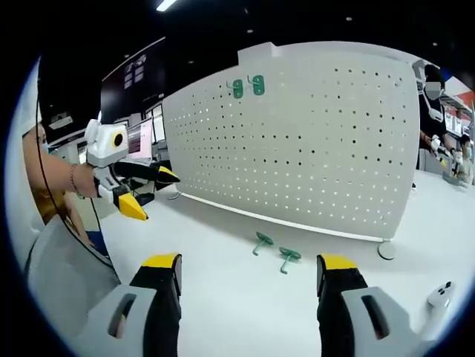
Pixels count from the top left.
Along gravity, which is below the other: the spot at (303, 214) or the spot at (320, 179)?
the spot at (303, 214)
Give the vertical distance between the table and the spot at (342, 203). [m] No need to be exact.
0.08 metres
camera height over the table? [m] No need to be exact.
0.23 metres
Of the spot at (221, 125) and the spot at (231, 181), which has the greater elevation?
the spot at (221, 125)
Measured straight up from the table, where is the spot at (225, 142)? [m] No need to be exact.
0.20 metres
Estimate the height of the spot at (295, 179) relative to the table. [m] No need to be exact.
0.12 metres
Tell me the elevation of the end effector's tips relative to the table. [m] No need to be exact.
0.14 metres
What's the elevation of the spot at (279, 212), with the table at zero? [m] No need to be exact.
0.03 metres
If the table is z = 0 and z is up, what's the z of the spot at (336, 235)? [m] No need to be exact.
0.00 metres
